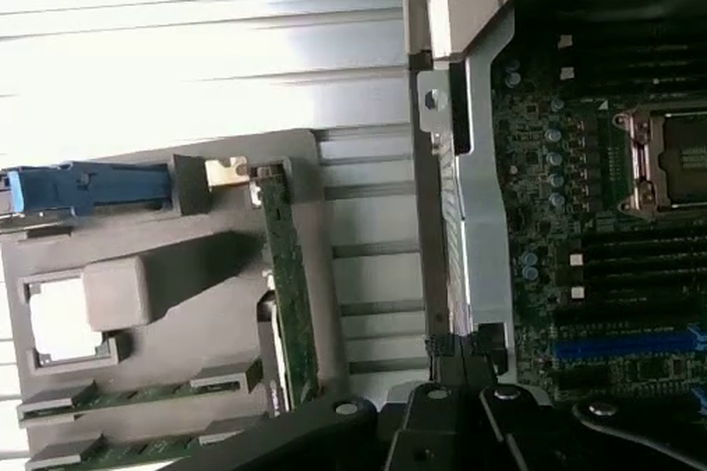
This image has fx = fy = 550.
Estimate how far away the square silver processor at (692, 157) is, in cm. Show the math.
Real size ≈ 7.1 cm
Edges: (688, 100), (697, 208)
Size in the image = √((697 - 688)² + (208 - 100)²) = 108 px
Depth = focal length × real size / size in the image = 550 × 7.1 / 108 = 36.2 cm
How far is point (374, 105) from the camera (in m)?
0.371
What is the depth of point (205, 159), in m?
0.365
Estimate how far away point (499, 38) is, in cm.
22.0
